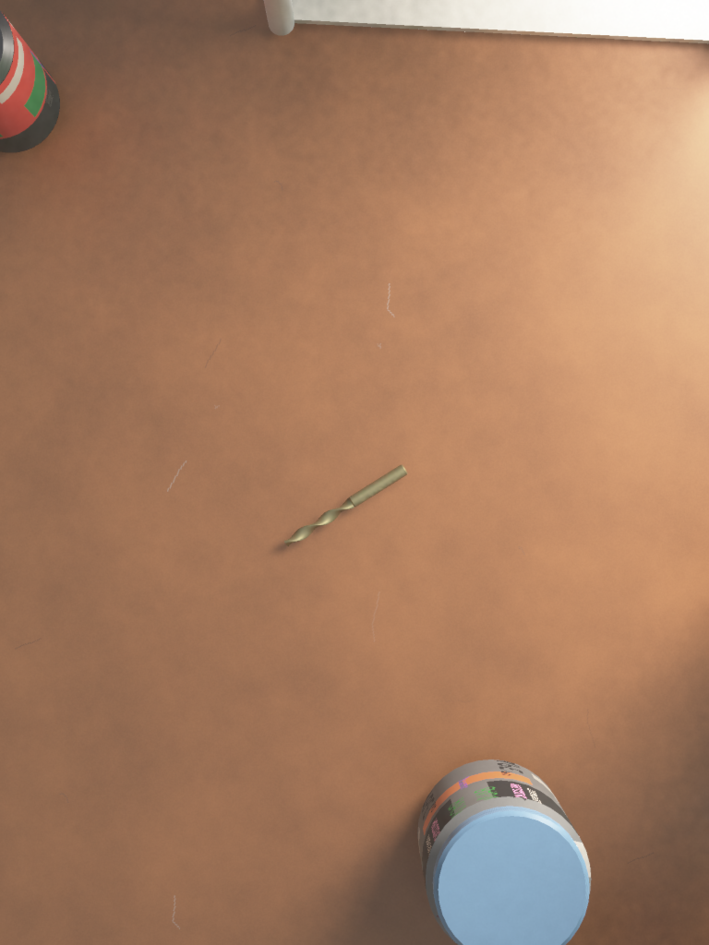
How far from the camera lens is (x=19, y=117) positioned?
2.838 ft

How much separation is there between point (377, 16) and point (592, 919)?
50.3cm

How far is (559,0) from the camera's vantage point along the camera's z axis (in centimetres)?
92.5

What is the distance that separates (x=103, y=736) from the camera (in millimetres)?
934

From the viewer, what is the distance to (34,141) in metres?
0.919

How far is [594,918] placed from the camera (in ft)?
3.066

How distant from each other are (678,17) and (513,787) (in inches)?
16.49

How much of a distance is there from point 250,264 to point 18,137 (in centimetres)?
13.9

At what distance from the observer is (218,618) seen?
0.934 metres

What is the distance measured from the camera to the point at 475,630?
0.934 m

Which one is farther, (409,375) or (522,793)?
(409,375)

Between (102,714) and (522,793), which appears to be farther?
(102,714)

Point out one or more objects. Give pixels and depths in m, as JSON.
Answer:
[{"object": "jar", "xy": [501, 858], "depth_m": 0.805}]

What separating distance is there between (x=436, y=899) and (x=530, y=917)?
0.045 m

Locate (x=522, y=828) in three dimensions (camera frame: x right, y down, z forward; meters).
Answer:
(0.078, 0.167, 0.805)

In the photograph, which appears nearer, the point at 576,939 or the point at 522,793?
the point at 522,793

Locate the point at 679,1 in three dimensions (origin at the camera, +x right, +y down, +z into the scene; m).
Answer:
(0.175, -0.254, 0.925)

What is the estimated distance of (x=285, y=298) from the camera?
93.3 cm
